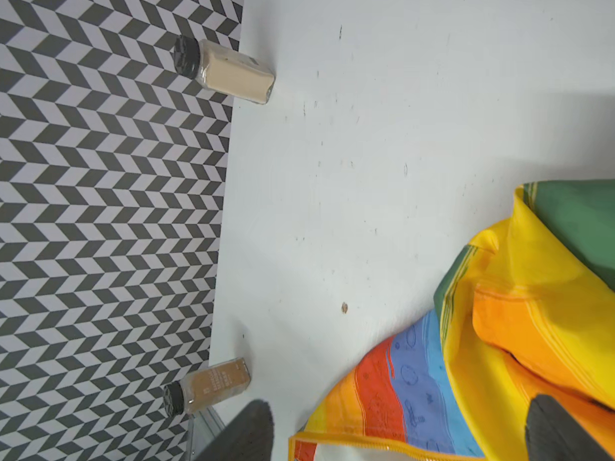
Give the pixel coordinates of the bunched cloth. Answer in JSON.
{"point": [602, 305]}
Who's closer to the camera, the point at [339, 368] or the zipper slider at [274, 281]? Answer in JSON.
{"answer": null}
